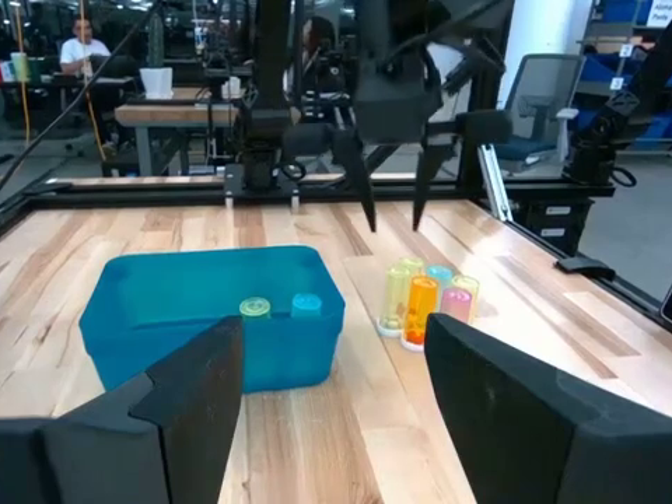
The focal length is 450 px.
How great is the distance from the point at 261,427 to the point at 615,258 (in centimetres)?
261.8

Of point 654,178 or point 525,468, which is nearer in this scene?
point 525,468

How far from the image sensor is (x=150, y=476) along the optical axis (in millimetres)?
55

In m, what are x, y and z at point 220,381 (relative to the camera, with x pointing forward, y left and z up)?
(0.082, 0.021, -0.024)

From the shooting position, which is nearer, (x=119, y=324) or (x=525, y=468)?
(x=525, y=468)

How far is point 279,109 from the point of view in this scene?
2.200 ft

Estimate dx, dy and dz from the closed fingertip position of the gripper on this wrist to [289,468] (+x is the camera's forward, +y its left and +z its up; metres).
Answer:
(0.169, 0.031, -0.115)

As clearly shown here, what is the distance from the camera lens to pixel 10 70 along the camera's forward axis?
10.688ft

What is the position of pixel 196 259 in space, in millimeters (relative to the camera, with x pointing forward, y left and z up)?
(399, 126, -7)

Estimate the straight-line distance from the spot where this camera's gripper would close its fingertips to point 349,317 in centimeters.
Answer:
33.9

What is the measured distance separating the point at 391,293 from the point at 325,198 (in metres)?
0.382

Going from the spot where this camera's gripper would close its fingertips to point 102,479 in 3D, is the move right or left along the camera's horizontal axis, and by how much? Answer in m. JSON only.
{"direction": "left", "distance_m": 0.025}

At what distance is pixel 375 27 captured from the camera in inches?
14.04

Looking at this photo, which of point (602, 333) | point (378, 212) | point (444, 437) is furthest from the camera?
point (378, 212)

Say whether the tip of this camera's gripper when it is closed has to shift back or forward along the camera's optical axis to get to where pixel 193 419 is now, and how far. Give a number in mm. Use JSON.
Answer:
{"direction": "back", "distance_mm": 40}

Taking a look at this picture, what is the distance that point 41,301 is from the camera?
43.3 centimetres

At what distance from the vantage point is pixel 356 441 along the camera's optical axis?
0.993ft

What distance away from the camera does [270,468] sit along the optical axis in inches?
10.94

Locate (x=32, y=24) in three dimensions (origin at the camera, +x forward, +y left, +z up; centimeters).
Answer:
(321.8, 228.0, 171.5)

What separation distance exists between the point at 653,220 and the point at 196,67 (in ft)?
9.631

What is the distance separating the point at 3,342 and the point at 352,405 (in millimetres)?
306

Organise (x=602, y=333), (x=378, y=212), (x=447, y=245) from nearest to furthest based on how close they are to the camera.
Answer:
(x=602, y=333)
(x=447, y=245)
(x=378, y=212)

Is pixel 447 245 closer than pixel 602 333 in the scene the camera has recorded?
No

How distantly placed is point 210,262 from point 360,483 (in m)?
0.224

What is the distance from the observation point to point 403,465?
288 millimetres

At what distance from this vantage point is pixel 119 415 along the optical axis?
0.192 feet

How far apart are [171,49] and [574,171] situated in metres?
2.389
